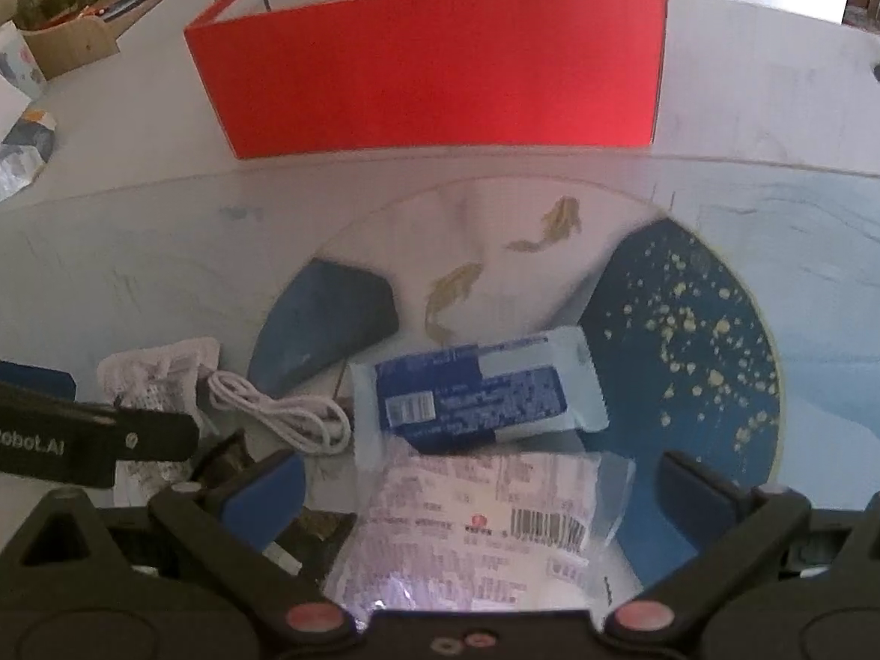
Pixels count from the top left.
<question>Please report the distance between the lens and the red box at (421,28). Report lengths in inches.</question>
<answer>around 10.5 inches</answer>
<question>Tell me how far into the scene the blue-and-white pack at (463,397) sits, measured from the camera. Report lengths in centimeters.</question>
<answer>around 21.8 centimeters</answer>
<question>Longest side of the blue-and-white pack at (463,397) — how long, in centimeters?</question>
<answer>around 9.9 centimeters</answer>
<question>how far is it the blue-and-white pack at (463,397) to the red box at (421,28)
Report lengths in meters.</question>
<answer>around 0.193 meters</answer>
